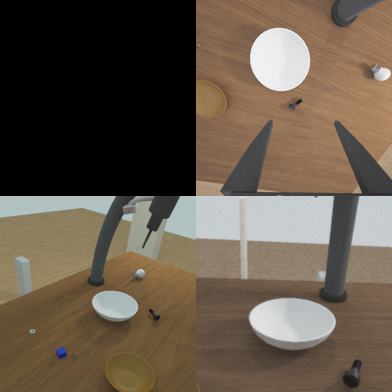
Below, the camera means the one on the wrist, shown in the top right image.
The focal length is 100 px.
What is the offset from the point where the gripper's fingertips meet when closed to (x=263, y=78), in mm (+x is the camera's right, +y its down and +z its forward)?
(-121, -98, 255)

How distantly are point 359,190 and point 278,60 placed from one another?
9.308 feet

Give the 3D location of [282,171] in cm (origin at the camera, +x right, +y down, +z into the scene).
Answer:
(-6.2, 41.0, 57.5)

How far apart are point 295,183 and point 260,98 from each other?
56.8 centimetres

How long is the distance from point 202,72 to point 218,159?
42.5 cm

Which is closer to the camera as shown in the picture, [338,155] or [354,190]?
[338,155]

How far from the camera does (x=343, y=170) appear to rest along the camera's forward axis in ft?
2.02

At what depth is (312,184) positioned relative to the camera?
0.63m

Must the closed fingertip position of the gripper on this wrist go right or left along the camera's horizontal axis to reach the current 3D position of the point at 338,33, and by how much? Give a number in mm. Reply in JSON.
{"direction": "right", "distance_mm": 149}

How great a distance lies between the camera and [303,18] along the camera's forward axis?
347mm

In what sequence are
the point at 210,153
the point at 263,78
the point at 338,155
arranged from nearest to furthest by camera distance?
the point at 263,78 < the point at 210,153 < the point at 338,155

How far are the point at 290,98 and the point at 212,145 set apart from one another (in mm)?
431

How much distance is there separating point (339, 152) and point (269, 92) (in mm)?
493

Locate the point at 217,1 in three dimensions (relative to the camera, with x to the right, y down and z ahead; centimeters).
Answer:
(-23.5, -29.6, 31.4)

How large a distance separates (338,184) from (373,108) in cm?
53.7

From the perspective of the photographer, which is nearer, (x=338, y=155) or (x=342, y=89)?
(x=342, y=89)

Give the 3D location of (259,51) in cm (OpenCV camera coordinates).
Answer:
(-11.6, -15.7, 34.6)

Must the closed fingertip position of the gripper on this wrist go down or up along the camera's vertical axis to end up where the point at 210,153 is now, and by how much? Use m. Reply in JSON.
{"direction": "down", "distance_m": 0.239}

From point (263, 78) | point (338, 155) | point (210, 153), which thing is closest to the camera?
point (263, 78)

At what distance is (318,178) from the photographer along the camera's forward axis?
0.62 meters

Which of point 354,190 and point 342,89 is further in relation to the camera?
point 354,190

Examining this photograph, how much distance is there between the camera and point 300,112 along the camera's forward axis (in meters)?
0.46

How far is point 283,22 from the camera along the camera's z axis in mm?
346

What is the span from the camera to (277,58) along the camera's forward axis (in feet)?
1.24

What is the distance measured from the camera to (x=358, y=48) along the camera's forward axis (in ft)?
1.29

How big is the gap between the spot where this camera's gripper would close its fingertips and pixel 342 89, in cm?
39.0

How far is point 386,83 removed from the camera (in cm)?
45.0
